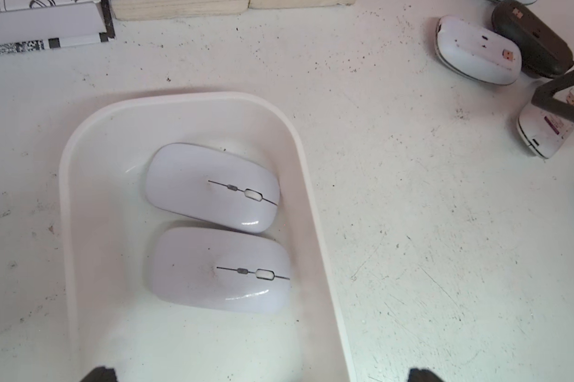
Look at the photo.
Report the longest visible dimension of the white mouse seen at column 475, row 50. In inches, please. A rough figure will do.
4 in.
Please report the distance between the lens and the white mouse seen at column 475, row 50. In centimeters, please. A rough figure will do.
34 cm.
